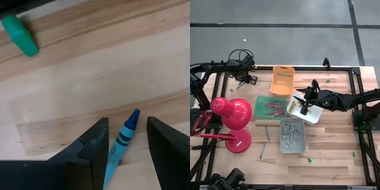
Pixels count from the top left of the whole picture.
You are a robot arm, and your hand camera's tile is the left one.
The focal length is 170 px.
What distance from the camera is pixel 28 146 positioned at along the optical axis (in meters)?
0.122

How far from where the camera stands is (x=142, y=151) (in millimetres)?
106

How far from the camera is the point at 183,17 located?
88 mm

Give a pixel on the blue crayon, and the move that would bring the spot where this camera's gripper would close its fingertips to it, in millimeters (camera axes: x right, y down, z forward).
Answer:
(123,138), offset (-5, 6, -6)

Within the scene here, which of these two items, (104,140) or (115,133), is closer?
(104,140)

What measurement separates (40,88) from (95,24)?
2.06 inches

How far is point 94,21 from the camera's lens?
0.324 ft

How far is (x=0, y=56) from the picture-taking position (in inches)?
4.52

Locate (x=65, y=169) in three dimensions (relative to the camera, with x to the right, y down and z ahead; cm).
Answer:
(-0.6, 1.5, 3.5)

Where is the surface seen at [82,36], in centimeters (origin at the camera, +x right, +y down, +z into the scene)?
(-0.7, -3.4, 10.2)

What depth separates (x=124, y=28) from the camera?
0.096 metres

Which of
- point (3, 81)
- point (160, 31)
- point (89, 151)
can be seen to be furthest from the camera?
point (3, 81)

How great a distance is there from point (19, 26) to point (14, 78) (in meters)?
0.033

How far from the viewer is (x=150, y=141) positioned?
3.76 inches

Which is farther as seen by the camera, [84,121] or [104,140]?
[84,121]

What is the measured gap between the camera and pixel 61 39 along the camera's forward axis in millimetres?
105

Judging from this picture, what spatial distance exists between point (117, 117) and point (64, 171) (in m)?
0.073

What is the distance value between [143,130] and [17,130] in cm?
8.4
